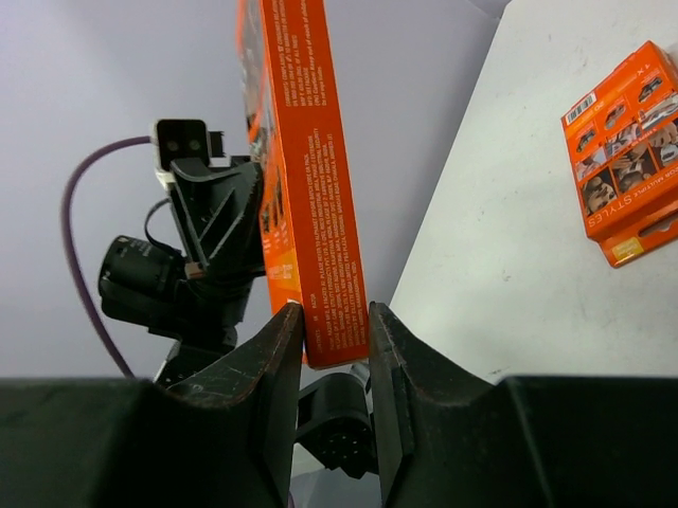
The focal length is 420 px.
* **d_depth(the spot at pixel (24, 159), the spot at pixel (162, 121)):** 11.5 inches.
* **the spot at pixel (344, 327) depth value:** 5.5 inches.
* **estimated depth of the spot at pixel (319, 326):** 5.5 inches.
